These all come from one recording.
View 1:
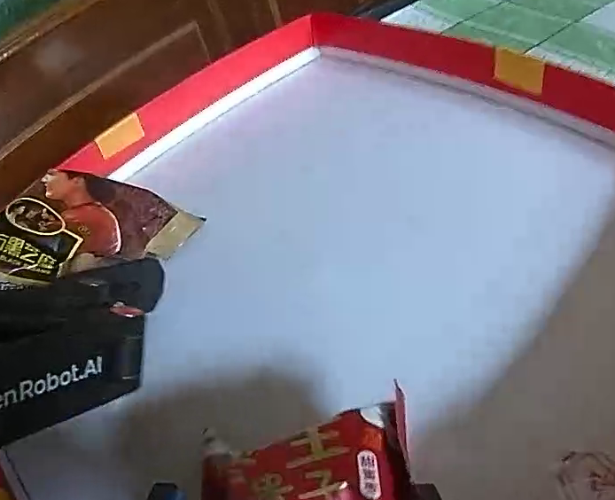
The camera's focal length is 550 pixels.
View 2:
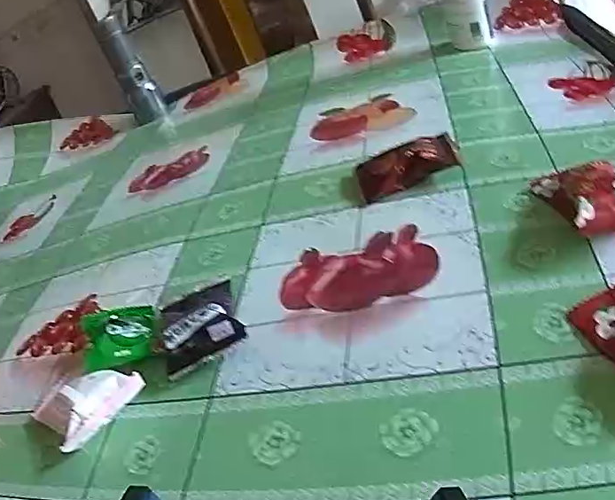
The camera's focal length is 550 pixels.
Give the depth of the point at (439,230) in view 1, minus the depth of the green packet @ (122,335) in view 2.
-9.7cm.

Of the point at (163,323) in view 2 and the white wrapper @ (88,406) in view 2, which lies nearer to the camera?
The white wrapper @ (88,406) in view 2.

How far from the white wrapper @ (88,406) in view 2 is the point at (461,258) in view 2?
20.5cm.

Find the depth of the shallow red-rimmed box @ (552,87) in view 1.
21.5cm.

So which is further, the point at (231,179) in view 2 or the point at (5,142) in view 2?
The point at (5,142) in view 2.

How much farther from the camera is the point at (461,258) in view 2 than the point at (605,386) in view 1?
14.2cm.

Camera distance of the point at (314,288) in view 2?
29.4cm.

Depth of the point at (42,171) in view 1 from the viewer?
87.9cm.

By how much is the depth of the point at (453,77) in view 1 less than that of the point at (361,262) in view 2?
4.8cm.

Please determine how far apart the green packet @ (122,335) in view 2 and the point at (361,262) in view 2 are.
13.6cm.

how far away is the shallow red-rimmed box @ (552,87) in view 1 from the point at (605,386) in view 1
13.8cm.

